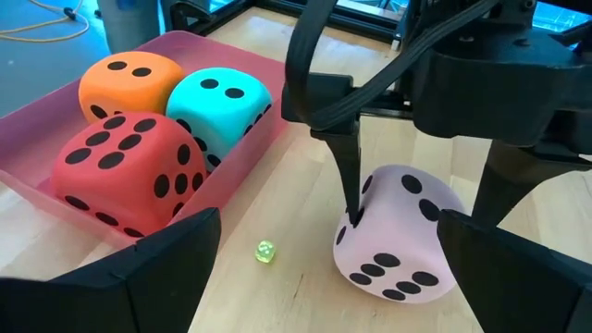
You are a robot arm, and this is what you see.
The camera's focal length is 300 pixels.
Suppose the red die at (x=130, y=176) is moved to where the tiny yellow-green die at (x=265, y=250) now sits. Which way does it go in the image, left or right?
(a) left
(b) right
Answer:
(b)
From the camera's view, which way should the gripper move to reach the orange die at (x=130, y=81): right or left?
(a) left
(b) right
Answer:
(a)
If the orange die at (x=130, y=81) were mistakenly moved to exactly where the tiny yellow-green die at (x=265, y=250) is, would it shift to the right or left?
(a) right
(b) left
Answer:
(a)
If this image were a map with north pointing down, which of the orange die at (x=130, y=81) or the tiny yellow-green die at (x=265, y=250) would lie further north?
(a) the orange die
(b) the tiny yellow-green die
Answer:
(b)
